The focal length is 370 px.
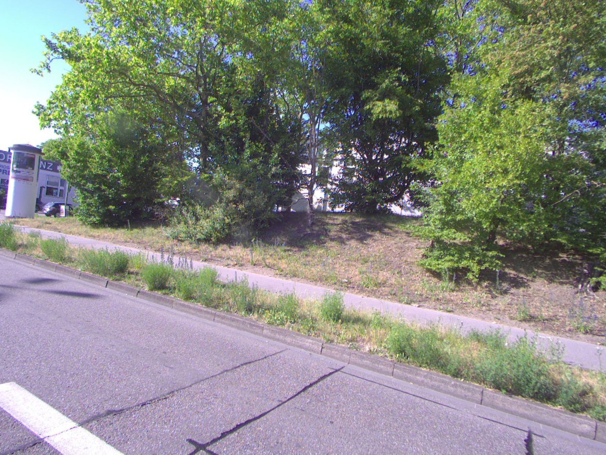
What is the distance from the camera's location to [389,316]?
21.2 feet

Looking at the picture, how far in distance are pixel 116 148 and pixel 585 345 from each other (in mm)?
17254

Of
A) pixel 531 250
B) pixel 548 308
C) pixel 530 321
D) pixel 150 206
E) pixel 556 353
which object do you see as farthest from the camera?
pixel 150 206

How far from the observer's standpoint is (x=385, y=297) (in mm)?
9144

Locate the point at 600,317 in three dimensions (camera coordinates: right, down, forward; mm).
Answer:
(6187, 1816, 8048)

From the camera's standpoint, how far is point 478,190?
31.6 feet

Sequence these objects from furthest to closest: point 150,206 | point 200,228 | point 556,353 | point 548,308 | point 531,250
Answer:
point 150,206 → point 200,228 → point 531,250 → point 548,308 → point 556,353

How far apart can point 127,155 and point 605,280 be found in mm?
17032

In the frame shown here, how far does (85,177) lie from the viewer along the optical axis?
55.4ft

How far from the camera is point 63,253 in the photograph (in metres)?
9.00

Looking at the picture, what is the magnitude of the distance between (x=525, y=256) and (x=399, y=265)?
136 inches

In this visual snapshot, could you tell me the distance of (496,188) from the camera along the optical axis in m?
8.83

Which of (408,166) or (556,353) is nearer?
(556,353)

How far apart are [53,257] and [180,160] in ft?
22.2

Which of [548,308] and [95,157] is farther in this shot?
[95,157]

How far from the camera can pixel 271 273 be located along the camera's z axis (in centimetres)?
1086

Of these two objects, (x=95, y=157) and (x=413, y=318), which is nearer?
(x=413, y=318)

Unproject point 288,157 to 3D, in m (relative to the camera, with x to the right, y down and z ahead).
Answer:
(-0.71, -3.26, 18.11)

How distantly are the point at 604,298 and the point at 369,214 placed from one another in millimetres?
8355

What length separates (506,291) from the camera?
9.42 meters

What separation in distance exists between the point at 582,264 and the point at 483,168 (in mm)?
4021

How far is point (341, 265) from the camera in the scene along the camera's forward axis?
37.3 feet

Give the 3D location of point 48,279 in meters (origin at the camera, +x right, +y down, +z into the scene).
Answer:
(-5.42, 1.06, 7.69)
